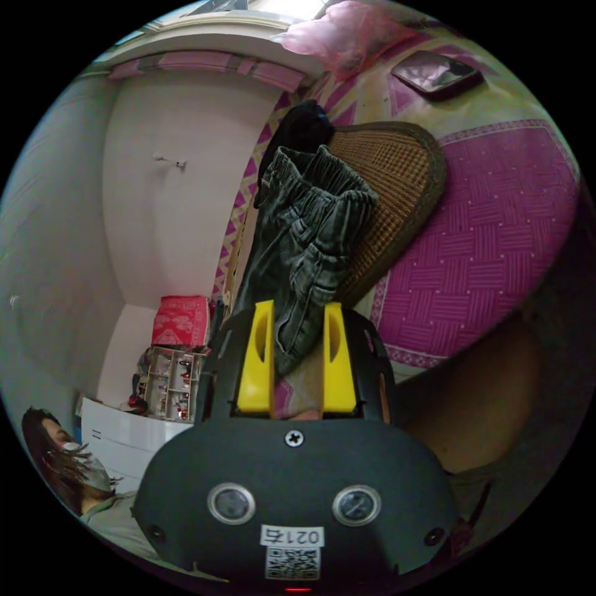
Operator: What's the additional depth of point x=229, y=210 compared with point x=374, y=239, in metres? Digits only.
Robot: 1.72
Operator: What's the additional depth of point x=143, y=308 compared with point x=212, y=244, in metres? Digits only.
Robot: 0.49
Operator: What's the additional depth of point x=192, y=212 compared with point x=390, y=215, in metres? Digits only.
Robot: 1.62
